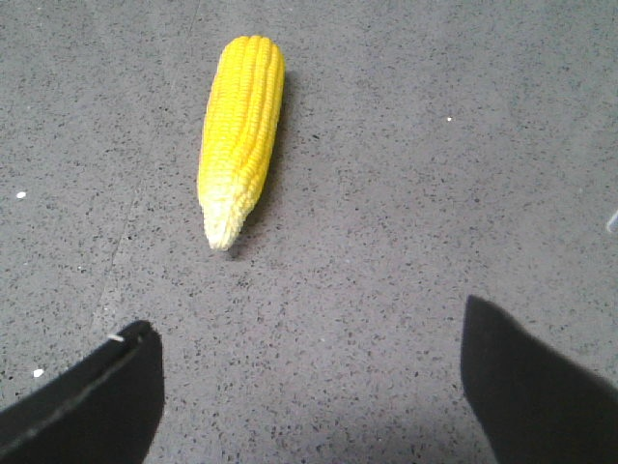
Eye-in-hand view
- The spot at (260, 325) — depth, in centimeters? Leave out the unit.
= 28
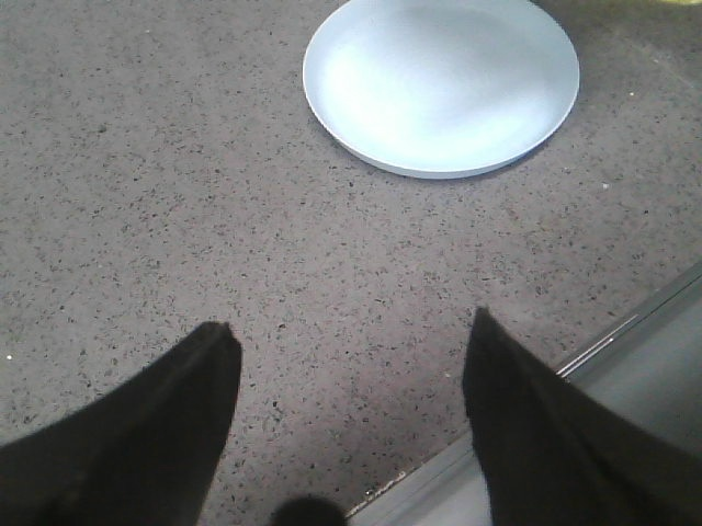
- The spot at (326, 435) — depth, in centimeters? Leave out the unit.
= 27
